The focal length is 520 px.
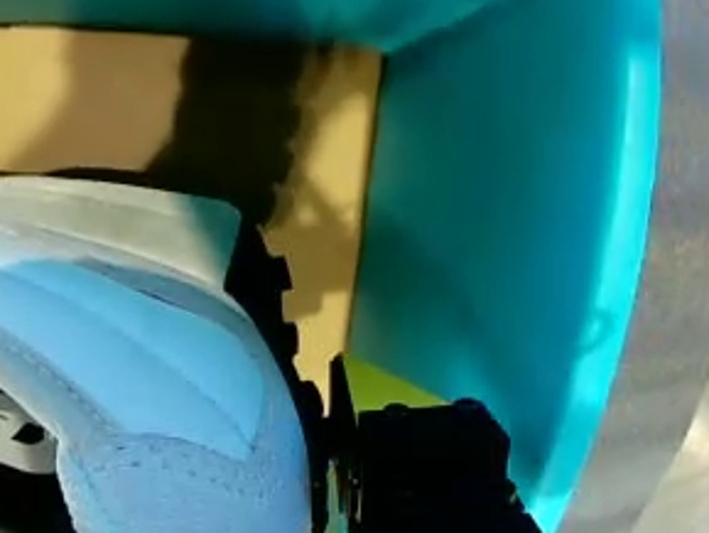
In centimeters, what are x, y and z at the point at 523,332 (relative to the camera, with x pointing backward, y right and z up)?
(-9.8, 3.3, -1.4)

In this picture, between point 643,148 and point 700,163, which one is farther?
point 700,163

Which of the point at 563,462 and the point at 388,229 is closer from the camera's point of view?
the point at 563,462

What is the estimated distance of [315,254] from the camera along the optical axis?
201 mm

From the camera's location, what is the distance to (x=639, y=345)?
262 millimetres

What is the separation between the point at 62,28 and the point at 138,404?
0.160 m

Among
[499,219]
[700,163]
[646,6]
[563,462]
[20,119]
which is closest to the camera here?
[646,6]

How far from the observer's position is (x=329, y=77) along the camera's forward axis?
0.605 feet

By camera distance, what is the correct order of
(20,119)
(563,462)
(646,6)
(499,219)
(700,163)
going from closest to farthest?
(646,6) → (563,462) → (499,219) → (20,119) → (700,163)

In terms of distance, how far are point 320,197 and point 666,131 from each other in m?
0.187

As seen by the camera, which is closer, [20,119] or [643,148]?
[643,148]

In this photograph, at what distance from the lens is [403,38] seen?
15.4 cm

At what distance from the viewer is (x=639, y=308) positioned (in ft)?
0.837

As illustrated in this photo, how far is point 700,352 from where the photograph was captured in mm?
281

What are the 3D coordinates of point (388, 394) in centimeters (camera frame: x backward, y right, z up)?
(-10.1, 0.7, -2.5)

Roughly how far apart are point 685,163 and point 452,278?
199mm

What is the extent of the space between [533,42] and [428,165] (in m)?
0.061

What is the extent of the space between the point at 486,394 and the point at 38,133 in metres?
0.175

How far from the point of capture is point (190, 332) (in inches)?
3.27

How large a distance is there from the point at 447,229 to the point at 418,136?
37 mm

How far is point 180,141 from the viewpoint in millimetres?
179

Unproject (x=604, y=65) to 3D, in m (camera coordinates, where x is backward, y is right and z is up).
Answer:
(-0.072, 0.041, 0.030)

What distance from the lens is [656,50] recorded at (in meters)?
0.067
